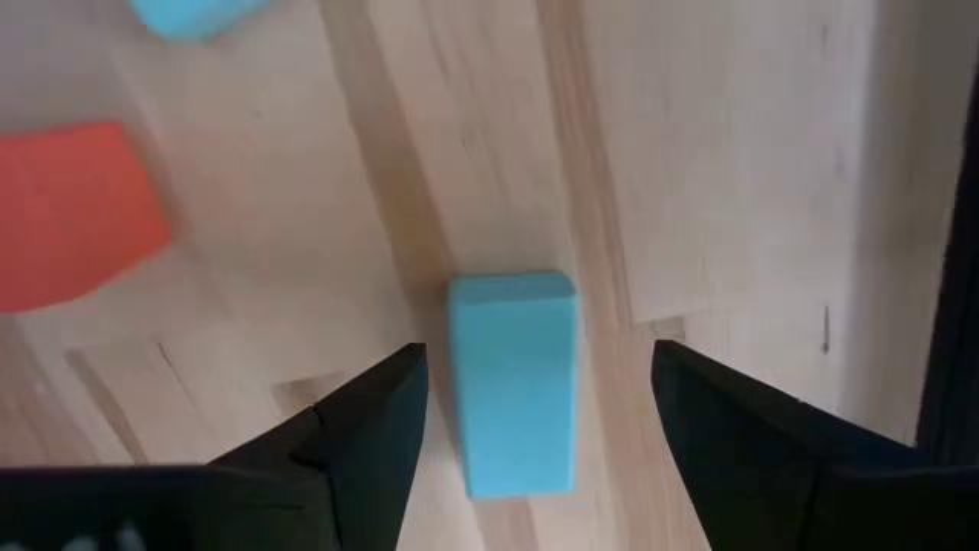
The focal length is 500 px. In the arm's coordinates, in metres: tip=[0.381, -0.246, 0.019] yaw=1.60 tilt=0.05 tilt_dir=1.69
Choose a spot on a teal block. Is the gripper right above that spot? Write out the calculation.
Teal block: at (513, 381)
Where the gripper would land: (542, 341)
Error right in the picture ~ -0.007 m
Error up in the picture ~ -0.011 m
Picture right, in the arm's axes = (cos(yaw), sin(yaw)) = (cos(1.60), sin(1.60)) = (-0.029, 1.000)
Picture up, in the arm's axes = (-sin(yaw), cos(yaw)) = (-1.000, -0.029)
Move = error right * picture right + error up * picture up = -0.007 * (-0.029, 1.000) + (-0.011) * (-1.000, -0.029) = (0.011, -0.007) m
New position = tip + move = (0.381, -0.246) + (0.011, -0.007) = (0.392, -0.253) m
Distance to move = sqrt(0.011**2 + (-0.007)**2) = 0.013 m
Lined up (within 0.02 m)? 0.013 < 0.02, so yes
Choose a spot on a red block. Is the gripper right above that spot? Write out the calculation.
Red block: at (68, 215)
Where the gripper would land: (542, 341)
Error right in the picture ~ -0.089 m
Error up in the picture ~ 0.036 m
Picture right, in the arm's axes = (cos(yaw), sin(yaw)) = (cos(1.60), sin(1.60)) = (-0.029, 1.000)
Picture up, in the arm's axes = (-sin(yaw), cos(yaw)) = (-1.000, -0.029)
Move = error right * picture right + error up * picture up = -0.089 * (-0.029, 1.000) + 0.036 * (-1.000, -0.029) = (-0.033, -0.090) m
New position = tip + move = (0.381, -0.246) + (-0.033, -0.090) = (0.348, -0.336) m
Distance to move = sqrt((-0.033)**2 + (-0.090)**2) = 0.096 m
Lined up (within 0.02 m)? 0.096 >= 0.02, so no
